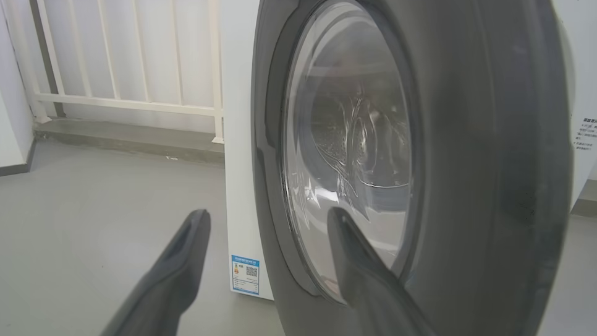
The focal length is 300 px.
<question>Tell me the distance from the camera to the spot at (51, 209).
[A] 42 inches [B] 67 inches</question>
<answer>A</answer>
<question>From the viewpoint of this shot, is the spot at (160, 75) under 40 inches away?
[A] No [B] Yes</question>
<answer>A</answer>
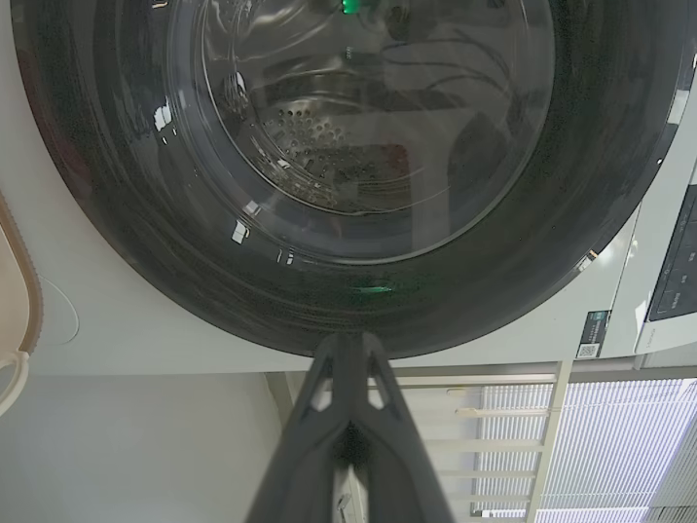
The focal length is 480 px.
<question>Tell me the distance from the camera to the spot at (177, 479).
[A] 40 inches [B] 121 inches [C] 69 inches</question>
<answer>A</answer>
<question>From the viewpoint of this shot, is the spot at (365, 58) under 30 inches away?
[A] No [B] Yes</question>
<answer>B</answer>
